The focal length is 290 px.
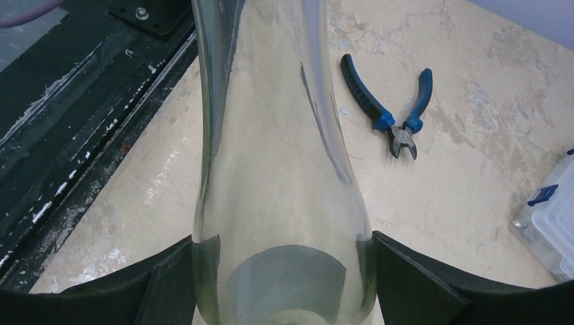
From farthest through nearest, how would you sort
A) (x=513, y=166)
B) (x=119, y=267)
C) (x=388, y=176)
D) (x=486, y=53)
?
(x=486, y=53) > (x=513, y=166) > (x=388, y=176) > (x=119, y=267)

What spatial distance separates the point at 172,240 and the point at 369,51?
0.34m

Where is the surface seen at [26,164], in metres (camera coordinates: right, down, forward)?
(-0.226, -0.002, 0.246)

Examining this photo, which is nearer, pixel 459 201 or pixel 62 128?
pixel 62 128

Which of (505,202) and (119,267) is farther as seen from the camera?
(505,202)

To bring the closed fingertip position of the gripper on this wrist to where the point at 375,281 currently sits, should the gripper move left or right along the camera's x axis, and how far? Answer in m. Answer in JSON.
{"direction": "right", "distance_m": 0.039}

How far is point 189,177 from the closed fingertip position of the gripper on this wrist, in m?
0.16

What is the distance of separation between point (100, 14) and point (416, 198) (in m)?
0.40

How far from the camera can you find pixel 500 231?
1.077ft

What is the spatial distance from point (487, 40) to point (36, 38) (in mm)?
603

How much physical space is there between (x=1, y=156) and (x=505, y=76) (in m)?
0.62

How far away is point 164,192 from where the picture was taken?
0.875ft

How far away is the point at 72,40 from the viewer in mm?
298

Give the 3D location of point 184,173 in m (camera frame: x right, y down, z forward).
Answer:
(-0.102, 0.007, 0.277)

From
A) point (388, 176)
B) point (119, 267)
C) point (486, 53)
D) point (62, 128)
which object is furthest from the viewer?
point (486, 53)

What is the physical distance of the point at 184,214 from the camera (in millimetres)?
263

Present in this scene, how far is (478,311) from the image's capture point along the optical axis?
0.203ft

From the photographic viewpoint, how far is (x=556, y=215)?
0.30 meters

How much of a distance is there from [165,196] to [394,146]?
24.1 cm

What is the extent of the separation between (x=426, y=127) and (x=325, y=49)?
0.530ft

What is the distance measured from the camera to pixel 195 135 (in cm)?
29.5

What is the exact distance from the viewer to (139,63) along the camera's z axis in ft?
1.02

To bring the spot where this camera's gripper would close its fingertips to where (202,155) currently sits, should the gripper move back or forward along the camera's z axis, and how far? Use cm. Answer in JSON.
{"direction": "forward", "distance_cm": 14.1}

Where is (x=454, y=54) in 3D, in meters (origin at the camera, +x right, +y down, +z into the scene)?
(0.244, -0.168, 0.438)

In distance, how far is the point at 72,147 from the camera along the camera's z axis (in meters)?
0.26

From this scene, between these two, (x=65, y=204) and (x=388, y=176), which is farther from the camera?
(x=388, y=176)

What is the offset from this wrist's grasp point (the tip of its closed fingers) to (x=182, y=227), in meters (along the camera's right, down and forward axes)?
(-0.094, 0.018, 0.112)
